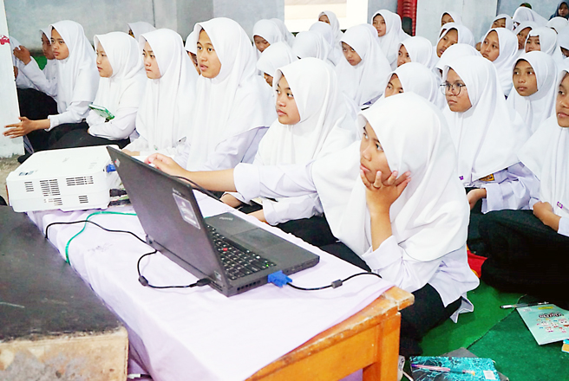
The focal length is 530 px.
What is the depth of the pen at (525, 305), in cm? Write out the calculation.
Edge pixels: (500, 308), (548, 302)
Physical size across the view ≈ 19.3 cm
Apparent size = √((548 − 500)² + (308 − 302)²) = 48 px
Depth = focal length × physical size ÷ apparent size = 530 × 19.3 ÷ 48 = 213.1 cm
